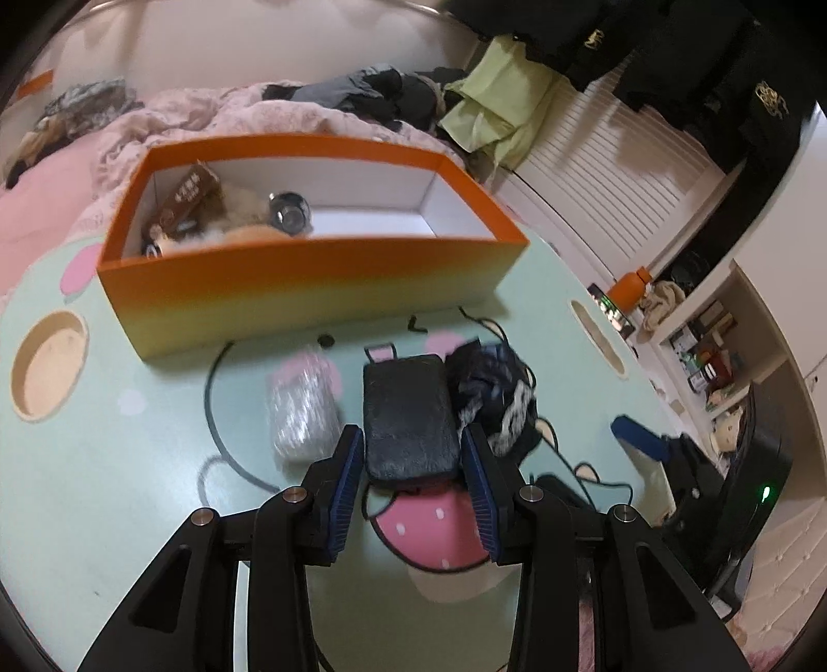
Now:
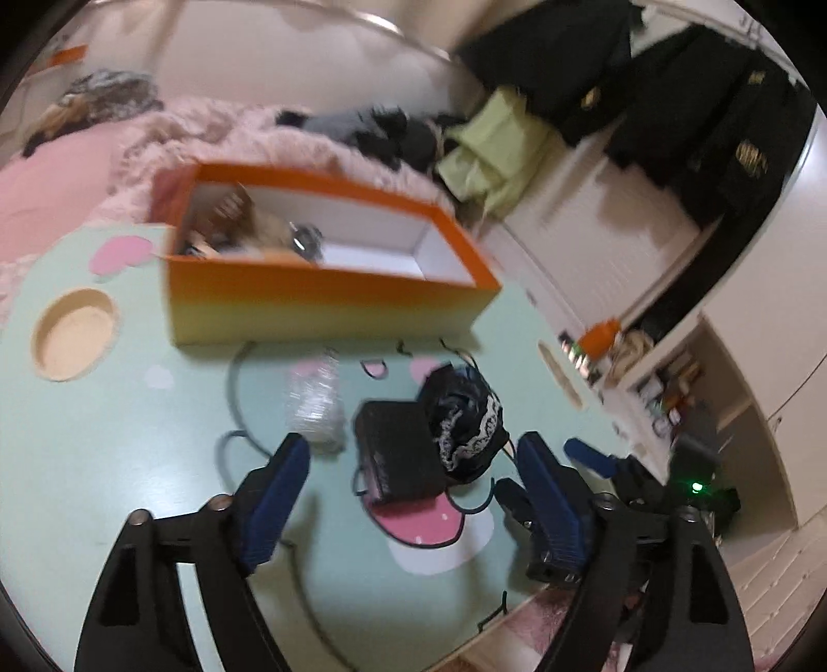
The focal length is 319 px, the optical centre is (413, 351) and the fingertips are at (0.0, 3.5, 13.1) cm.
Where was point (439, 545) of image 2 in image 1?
[466, 566]
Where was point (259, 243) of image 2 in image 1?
[229, 224]
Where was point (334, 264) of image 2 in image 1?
[325, 234]
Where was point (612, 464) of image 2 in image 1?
[664, 446]
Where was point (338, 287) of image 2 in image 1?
[330, 261]
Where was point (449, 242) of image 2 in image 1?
[461, 195]
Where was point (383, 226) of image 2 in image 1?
[380, 184]
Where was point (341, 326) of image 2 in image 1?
[338, 308]
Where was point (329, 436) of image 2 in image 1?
[324, 446]
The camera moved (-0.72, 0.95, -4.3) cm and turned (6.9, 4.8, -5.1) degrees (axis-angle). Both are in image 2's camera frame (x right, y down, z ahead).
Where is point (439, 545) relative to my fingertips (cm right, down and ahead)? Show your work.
In image 1: (466, 566)
Lens distortion: too large to triangulate
Depth by eye: about 16.0 cm
Right of the camera: about 1.5 cm
Down from the camera: about 11.3 cm
From the fingertips = (right, down, depth) - fingertips = (1.5, 11.3, 16.0) - (0.0, 3.5, 13.1) = (1.5, 7.8, 2.9) cm
Between the fingers? no
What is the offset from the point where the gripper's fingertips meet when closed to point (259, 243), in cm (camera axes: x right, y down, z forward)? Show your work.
In image 1: (229, 224)
Lens distortion: too large to triangulate
Depth by eye: about 21.0 cm
Right of the camera: about -11.5 cm
Down from the camera: about -8.1 cm
From the fingertips = (right, down, depth) - fingertips = (-11.5, -8.1, 21.0) - (0.0, 3.5, 13.1) = (-11.5, -11.6, 7.9) cm
Between the fingers? no
